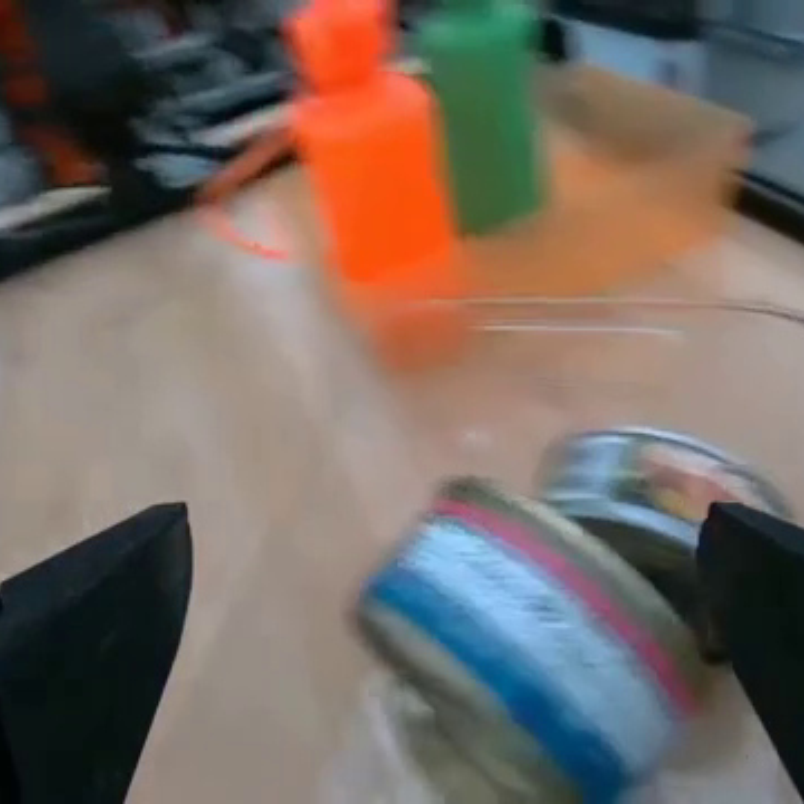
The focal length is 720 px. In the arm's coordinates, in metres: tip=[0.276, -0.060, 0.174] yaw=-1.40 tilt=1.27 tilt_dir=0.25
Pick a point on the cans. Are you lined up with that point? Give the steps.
Cans: at (537, 615)
Where the gripper would land if lowered straight down: (504, 741)
Offset right in the image: about 0.012 m
Offset up in the image: about 0.020 m
Image right, in the arm's axes = (cos(yaw), sin(yaw)) = (cos(-1.40), sin(-1.40)) = (0.170, -0.985)
Image up, in the arm's axes = (-sin(yaw), cos(yaw)) = (0.985, 0.170)
Move = offset right * image right + offset up * image up = 0.012 * (0.170, -0.985) + 0.020 * (0.985, 0.170) = (0.022, -0.008) m
Target = tip + move = (0.276, -0.060) + (0.022, -0.008) = (0.298, -0.068) m
Length of the move = sqrt(0.022^2 + (-0.008)^2) = 0.023 m
Lined up (within 0.02 m)? 0.023 >= 0.02, so no
